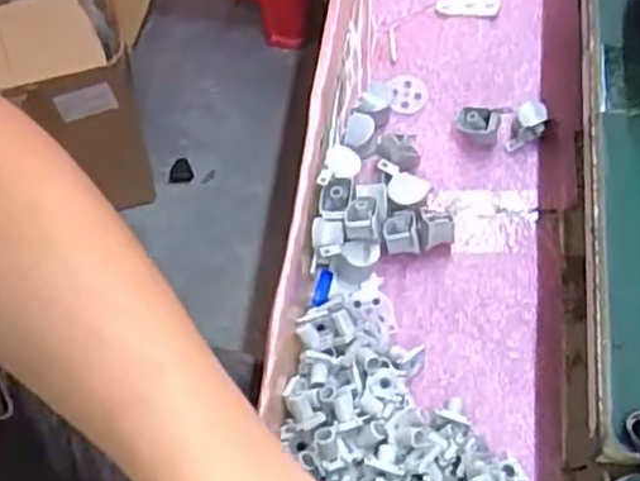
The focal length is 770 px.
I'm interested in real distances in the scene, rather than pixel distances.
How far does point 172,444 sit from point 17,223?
0.371 feet

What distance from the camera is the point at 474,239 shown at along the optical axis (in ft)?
1.524

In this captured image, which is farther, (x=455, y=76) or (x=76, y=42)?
(x=76, y=42)

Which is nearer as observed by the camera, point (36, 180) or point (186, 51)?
point (36, 180)

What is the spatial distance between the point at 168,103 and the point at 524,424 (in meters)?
1.037

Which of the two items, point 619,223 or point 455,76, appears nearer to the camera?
point 619,223

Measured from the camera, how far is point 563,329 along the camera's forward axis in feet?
1.433

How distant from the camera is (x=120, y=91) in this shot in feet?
3.185

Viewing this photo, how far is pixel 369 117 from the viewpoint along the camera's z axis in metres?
0.488

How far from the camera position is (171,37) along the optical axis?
1384 mm

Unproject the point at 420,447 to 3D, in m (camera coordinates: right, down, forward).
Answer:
(0.050, 0.103, 0.381)

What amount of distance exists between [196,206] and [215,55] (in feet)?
0.998

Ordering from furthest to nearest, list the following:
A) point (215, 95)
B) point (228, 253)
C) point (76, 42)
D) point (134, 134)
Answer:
point (215, 95) > point (228, 253) > point (134, 134) > point (76, 42)

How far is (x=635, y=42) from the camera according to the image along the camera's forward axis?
40.5cm

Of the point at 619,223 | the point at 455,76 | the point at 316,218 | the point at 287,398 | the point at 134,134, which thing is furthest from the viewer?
the point at 134,134

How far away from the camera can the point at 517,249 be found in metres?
0.461

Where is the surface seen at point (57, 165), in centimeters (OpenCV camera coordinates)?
(-11.1, -3.2, 32.7)

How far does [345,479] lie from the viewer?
366 millimetres

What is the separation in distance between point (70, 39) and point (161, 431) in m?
0.760

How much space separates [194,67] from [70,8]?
17.03 inches

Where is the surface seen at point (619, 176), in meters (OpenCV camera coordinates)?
(0.147, -0.031, 0.372)

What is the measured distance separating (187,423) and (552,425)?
21.9 cm

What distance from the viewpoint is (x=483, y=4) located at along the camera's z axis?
0.545 meters
